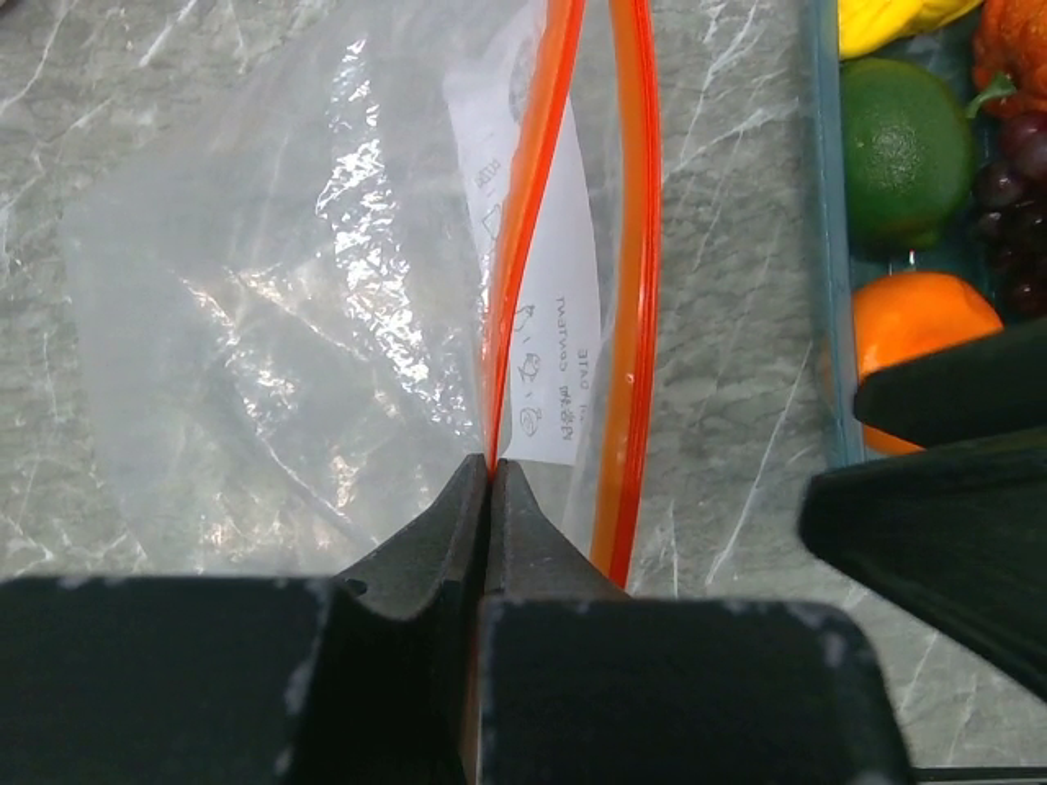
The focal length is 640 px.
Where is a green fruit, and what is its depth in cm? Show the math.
Position in the image: (907, 130)
Edge pixels: (905, 63), (913, 249)
Apparent size = √((913 - 905)² + (249 - 63)²) = 186 px
Real size ≈ 8.0 cm
Depth = focal length · real size / apparent size = 640 · 8.0 / 186 = 27.5 cm
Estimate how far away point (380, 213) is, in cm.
32.2
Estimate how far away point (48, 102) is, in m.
0.31
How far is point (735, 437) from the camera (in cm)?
33.5
